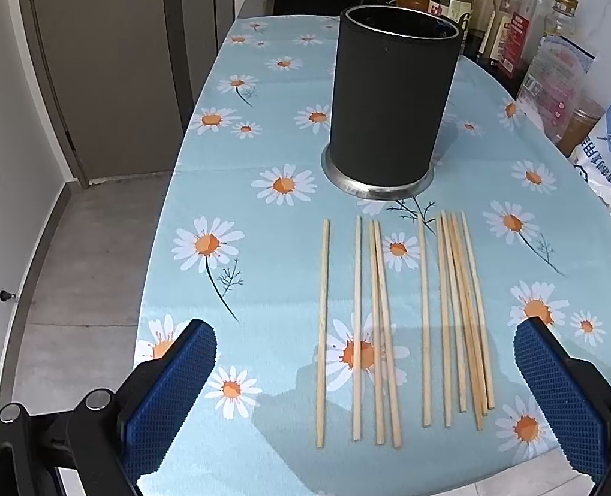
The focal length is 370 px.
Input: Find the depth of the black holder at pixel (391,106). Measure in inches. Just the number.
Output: 11.1
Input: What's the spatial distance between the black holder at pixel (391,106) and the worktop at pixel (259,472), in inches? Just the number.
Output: 11.3
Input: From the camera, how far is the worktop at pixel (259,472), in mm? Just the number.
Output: 202
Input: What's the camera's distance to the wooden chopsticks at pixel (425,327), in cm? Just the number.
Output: 26.2
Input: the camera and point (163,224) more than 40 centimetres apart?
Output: No.
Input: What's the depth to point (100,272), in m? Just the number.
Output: 1.379
